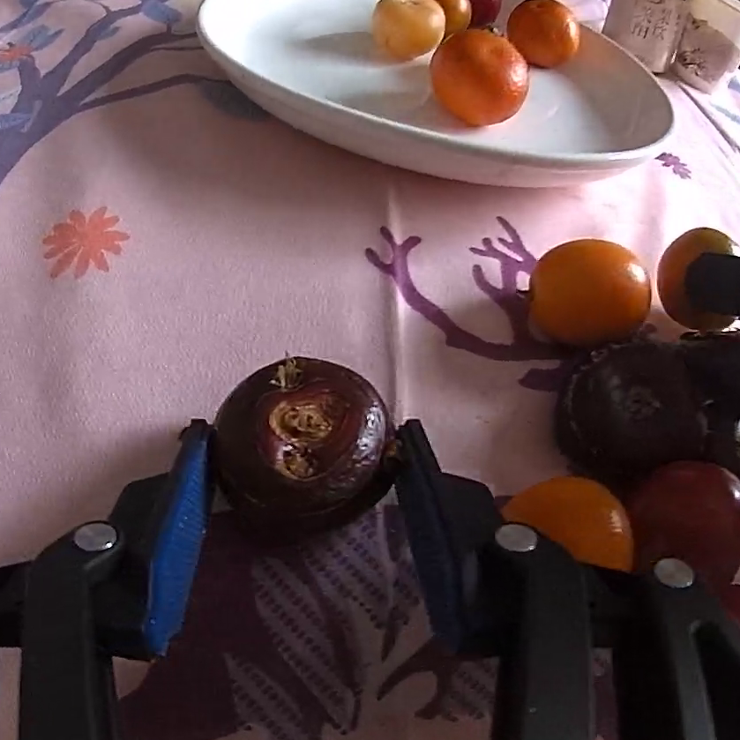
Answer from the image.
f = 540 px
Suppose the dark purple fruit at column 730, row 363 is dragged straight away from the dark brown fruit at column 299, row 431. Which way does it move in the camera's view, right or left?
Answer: right
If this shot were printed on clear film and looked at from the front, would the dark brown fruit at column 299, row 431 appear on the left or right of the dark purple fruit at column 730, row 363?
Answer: left
